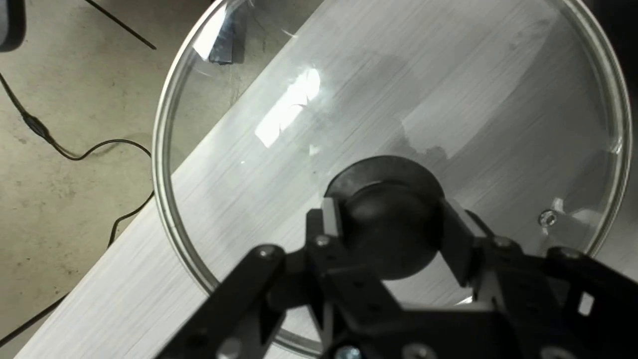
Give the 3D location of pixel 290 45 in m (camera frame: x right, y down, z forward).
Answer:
(-0.019, -0.088, 0.238)

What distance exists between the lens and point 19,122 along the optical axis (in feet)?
3.969

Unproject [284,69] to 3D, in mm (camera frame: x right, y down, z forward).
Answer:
(-23, -74, 242)

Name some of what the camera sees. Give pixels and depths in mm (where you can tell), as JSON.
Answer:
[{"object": "lid", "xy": [324, 175]}, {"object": "knob", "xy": [391, 234], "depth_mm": 153}, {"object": "floor", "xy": [60, 239], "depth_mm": 1320}]

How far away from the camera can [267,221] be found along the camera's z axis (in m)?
0.272

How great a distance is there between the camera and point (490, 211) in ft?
0.870

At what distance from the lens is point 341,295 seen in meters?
0.094

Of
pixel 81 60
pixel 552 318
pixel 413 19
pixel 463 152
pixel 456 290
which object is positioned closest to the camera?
pixel 552 318

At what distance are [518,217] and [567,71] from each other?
10.3cm

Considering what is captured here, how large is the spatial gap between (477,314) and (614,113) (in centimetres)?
14.9

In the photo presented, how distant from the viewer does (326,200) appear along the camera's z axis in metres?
0.163

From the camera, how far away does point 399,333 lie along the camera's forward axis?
0.078m

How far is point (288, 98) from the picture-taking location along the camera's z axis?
0.247 meters

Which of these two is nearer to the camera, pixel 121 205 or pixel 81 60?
pixel 81 60

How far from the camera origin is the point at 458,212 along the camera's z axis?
152mm

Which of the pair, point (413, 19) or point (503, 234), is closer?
point (413, 19)

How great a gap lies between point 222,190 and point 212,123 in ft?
0.161
